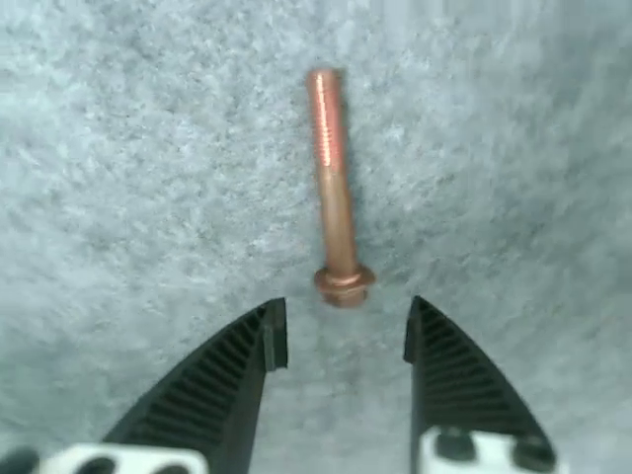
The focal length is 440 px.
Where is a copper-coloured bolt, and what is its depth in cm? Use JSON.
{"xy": [336, 189], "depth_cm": 13.9}
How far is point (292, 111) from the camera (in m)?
0.14
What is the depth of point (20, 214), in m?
0.14
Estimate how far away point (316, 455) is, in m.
0.20
